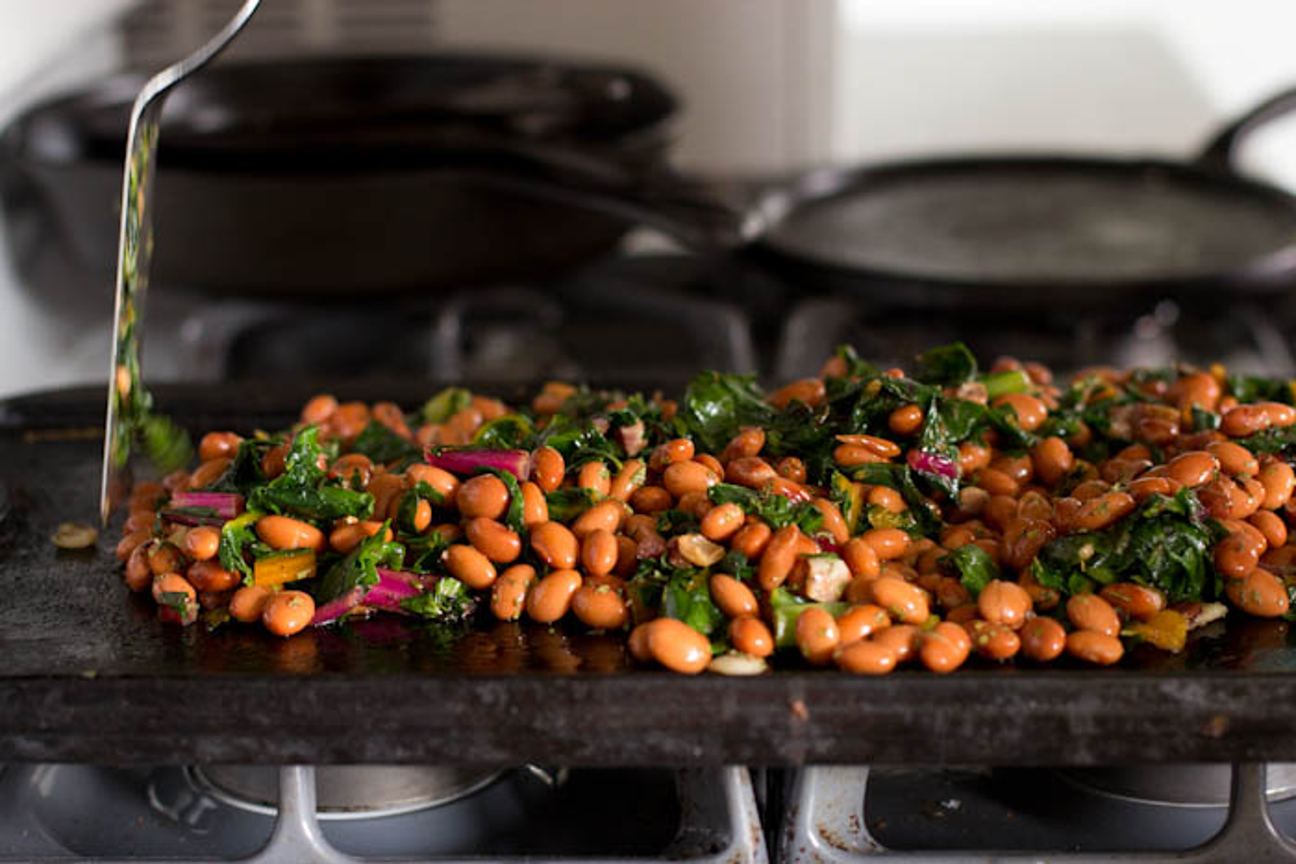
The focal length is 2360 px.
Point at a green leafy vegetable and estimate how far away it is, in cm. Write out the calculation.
Position in the image: (1139, 552)
Endpoints: (1032, 567), (1224, 533)
Size in the image = sqrt((1224 - 1032)^2 + (567 - 533)^2) = 195 px
Physical size ≈ 5.0 cm
Depth = focal length * physical size / size in the image = 2360 * 5.0 / 195 = 60.5 cm
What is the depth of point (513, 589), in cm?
60.9
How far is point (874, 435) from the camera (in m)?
0.66
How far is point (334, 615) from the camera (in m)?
0.61
